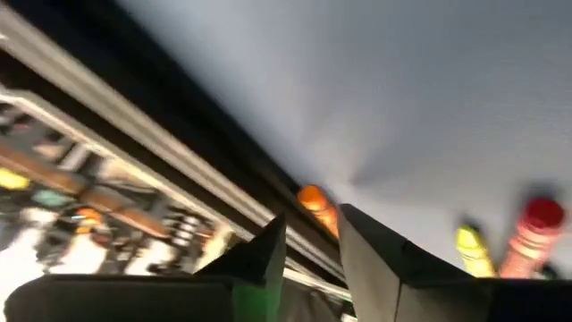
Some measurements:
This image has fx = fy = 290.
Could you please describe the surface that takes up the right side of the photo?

It is a plain, smooth, pale grey surface.

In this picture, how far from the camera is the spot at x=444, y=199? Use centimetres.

9.6

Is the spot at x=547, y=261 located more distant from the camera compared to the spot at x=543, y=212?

yes

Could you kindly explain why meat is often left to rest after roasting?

Resting lets the juices settle so that the meat stays moist when it is carved.

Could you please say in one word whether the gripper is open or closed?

Open

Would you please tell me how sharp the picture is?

The picture is rather blurry, with soft edges throughout.

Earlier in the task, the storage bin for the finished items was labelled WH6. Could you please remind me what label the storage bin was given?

It was labelled WH6.

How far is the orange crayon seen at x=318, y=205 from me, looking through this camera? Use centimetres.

12.3

